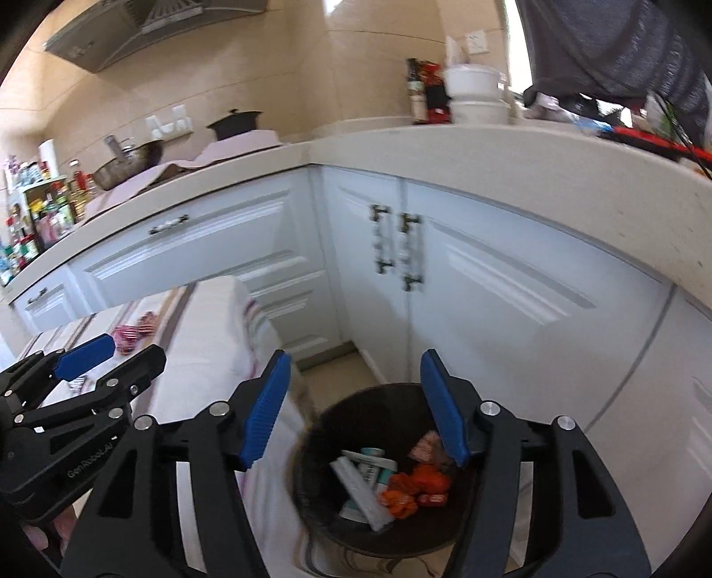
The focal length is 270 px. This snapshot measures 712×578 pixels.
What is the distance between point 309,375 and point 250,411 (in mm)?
946

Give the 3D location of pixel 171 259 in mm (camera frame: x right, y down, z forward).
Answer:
(-495, -73, 615)

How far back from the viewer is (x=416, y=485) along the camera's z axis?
0.332m

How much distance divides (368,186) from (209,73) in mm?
1053

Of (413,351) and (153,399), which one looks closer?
(153,399)

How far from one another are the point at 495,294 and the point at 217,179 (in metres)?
0.635

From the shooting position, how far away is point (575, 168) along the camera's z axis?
0.112m

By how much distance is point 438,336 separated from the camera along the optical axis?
1.316ft

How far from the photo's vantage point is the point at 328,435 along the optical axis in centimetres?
37.5

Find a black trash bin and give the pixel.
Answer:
(320,524)

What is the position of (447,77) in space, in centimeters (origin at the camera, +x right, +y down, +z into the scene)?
(25.5, -58.4, 56.8)

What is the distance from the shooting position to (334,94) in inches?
26.23

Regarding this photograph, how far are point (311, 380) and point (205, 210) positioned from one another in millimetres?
668

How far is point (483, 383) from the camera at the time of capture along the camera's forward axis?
321mm

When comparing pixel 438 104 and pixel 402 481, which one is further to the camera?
pixel 438 104

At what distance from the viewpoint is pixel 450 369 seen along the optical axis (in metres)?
0.397

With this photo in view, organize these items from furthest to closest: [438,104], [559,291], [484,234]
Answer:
[438,104] → [484,234] → [559,291]

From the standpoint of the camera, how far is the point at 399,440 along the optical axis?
40.3cm
